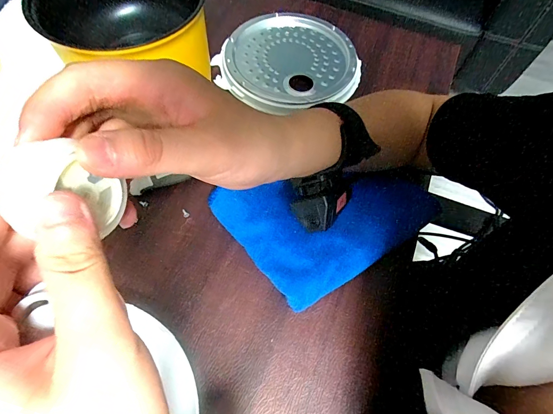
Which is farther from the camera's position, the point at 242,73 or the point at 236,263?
the point at 242,73

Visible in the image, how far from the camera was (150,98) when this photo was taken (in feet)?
0.479

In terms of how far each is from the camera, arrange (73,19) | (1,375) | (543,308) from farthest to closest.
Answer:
(73,19) > (543,308) > (1,375)

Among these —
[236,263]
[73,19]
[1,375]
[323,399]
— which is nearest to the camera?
[1,375]

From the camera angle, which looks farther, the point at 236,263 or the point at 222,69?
the point at 222,69

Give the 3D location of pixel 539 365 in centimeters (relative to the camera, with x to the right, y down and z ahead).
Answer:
(12.9, 7.8, 15.6)

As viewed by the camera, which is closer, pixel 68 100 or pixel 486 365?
pixel 68 100

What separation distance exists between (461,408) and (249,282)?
20.1 centimetres

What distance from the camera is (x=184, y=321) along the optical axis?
1.001 feet

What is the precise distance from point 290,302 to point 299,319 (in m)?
0.029

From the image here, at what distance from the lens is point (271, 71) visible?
45.0 cm

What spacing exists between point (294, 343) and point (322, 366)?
0.033 meters

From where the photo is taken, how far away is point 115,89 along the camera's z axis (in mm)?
138

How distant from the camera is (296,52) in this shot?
0.466 metres

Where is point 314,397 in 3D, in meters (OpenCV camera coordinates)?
(0.034, 0.169, 0.281)

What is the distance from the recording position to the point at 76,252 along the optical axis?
0.107 meters

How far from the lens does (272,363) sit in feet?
0.959

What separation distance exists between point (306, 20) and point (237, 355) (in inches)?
19.28

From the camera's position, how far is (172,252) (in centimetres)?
33.4

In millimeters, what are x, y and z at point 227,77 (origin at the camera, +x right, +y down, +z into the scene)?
(-69, -182, 447)

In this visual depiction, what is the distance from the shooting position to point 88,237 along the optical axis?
0.111 meters

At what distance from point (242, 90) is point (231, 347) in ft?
1.041
